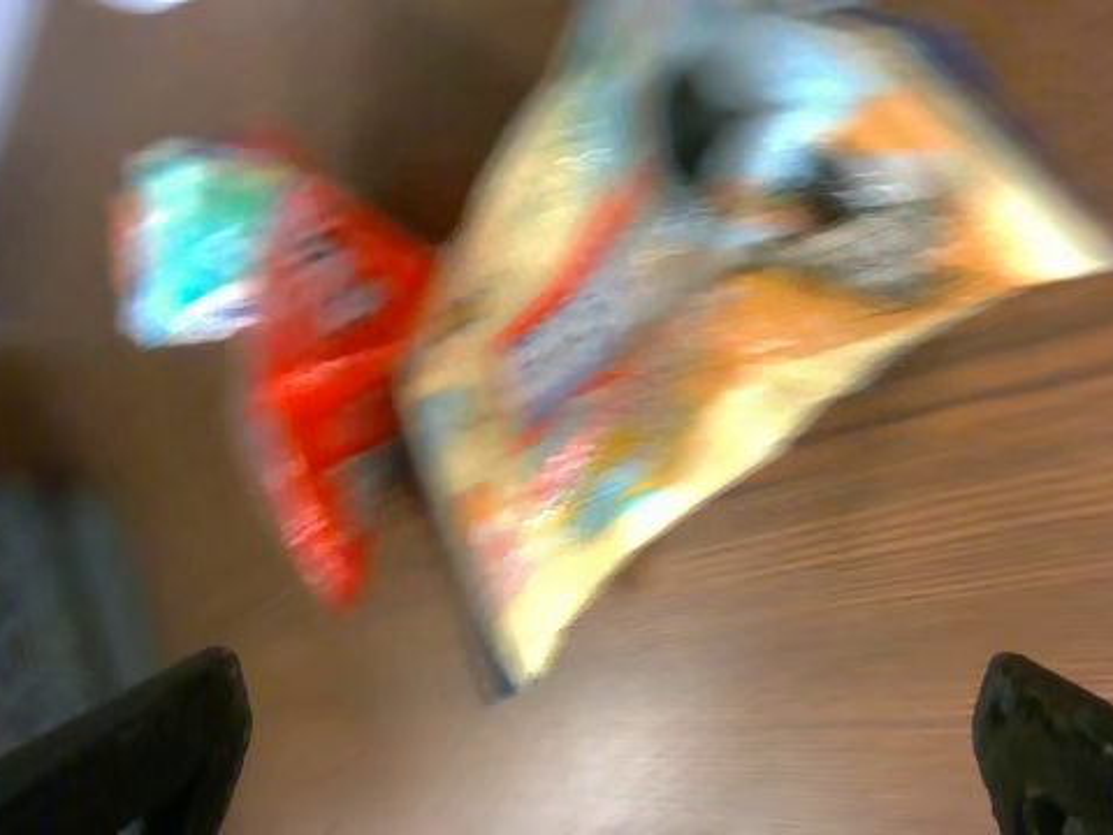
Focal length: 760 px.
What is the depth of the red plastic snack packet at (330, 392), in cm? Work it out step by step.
True size ≈ 4.9 cm
Endpoints: (253, 376), (394, 406)
Apparent size = sqrt((394 - 253)^2 + (406 - 376)^2) = 144 px
Distance = focal length * true size / apparent size = 760 * 4.9 / 144 = 25.9 cm
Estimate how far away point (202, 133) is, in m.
0.380
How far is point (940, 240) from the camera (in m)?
0.111
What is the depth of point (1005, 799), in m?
0.088
